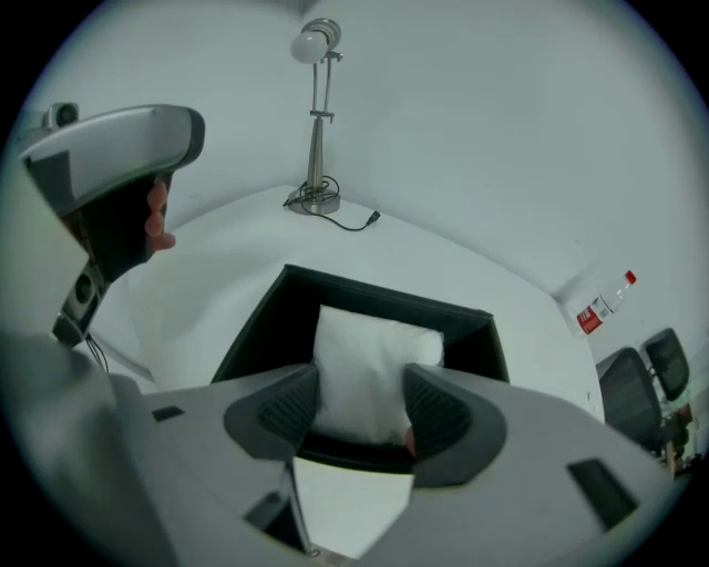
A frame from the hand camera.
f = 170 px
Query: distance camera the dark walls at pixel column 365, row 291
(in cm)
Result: 13.4
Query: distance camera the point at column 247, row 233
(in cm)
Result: 34.2
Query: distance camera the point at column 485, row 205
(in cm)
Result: 34.1
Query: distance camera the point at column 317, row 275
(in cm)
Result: 13.8
